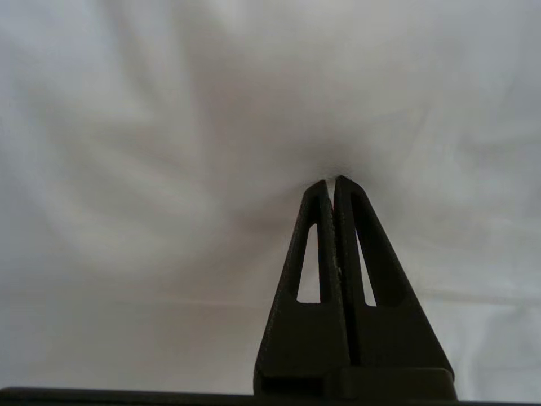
Query: Can you estimate how far the spot at (363, 211) is from the spot at (513, 158) (metres)? Reply in plain English.
Result: Measured in 3D, the distance from the spot at (513, 158) to the spot at (363, 211) is 0.053 m.
Query: how far the spot at (368, 59) from the spot at (293, 71)
[metres] Reply in plain English.
Result: Between the spot at (368, 59) and the spot at (293, 71), the distance is 0.021 m.
Query: Checking: how far is the spot at (363, 211) from my camera right now (metres)? Reply in plain English.
Result: The spot at (363, 211) sits 0.113 m from the camera.
Query: Estimate, in the real 3D scene, the distance from the spot at (493, 287) to the spot at (131, 212). [metres] Reply in plain English.
Result: The straight-line distance between the spot at (493, 287) and the spot at (131, 212) is 0.146 m.
Query: I need to know: is the spot at (125, 320) nearer the camera than the spot at (513, 158) is?
Result: No.
Query: Let me know the depth of the spot at (131, 212). [metres] Reply in plain English.
Result: The depth of the spot at (131, 212) is 0.135 m.
Query: Give me the depth of the spot at (368, 59). [metres] Reply in plain English.
Result: In this image, the depth of the spot at (368, 59) is roughly 0.102 m.
